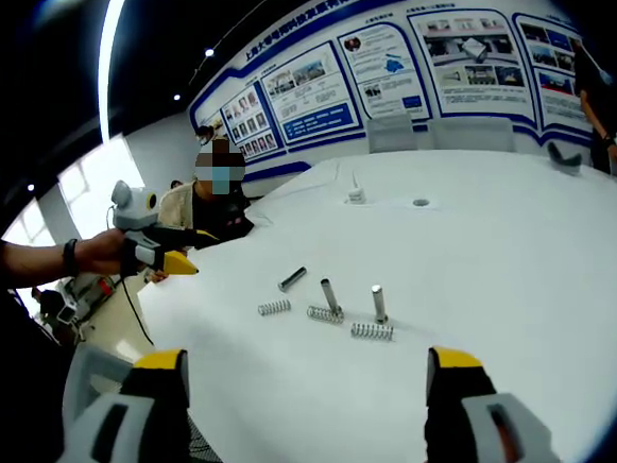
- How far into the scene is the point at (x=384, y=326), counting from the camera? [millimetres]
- I'd say 233 mm.
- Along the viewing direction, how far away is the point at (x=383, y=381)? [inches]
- Approximately 7.1 in.
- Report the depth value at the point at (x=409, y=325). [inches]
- 9.1 in from the camera.
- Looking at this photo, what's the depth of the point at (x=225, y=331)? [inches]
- Depth: 12.7 in.
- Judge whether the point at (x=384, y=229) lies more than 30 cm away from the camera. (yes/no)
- yes
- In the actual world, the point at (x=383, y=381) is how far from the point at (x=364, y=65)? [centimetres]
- They're about 237.8 cm apart.
